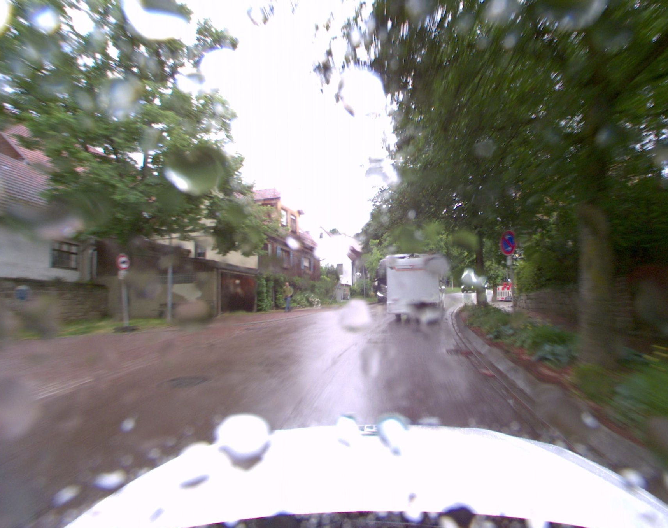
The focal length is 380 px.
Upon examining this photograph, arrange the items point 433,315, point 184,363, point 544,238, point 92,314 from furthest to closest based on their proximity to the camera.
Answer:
point 92,314, point 433,315, point 544,238, point 184,363

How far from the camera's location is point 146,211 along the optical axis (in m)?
14.8

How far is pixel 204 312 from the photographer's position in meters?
20.3

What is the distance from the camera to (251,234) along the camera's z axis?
18787mm

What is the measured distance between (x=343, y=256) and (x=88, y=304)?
31.2 metres

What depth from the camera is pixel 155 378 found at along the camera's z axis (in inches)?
261

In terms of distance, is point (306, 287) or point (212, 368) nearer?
point (212, 368)

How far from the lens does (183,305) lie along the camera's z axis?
799 inches

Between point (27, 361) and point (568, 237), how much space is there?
54.9 feet

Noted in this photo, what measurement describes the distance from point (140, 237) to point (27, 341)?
5212mm

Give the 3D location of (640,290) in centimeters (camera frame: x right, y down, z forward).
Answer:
(775, 64, 880)

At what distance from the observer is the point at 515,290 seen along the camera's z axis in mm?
20198

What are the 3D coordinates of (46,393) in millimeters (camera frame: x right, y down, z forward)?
(-4227, 1905, 5964)

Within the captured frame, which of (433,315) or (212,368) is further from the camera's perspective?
(433,315)

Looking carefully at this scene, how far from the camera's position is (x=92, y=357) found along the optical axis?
9.06 meters

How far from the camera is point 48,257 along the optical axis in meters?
19.6

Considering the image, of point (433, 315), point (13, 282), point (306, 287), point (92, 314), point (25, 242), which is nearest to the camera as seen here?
point (433, 315)

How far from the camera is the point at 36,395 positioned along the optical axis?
585 cm

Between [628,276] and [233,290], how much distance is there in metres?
18.5

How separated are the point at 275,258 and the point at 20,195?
13.5 meters

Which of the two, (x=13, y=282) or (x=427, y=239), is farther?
(x=427, y=239)

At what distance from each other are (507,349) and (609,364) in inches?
89.6

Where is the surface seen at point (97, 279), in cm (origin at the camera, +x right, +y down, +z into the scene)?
(-1300, 87, 2235)
